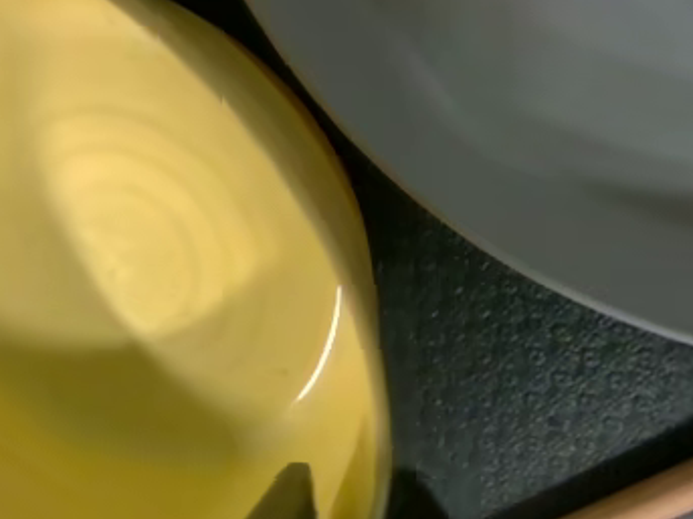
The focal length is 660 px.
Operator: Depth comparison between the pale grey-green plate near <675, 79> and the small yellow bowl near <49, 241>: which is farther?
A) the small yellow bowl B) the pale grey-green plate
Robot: A) the small yellow bowl
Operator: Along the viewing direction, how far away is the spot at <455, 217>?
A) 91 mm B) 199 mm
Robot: A) 91 mm
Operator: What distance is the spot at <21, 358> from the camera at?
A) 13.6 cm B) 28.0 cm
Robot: A) 13.6 cm
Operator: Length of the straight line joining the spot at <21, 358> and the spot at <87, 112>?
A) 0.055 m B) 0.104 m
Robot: A) 0.055 m
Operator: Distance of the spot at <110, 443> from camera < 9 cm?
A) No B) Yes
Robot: A) No
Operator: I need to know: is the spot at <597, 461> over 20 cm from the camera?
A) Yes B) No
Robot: B) No
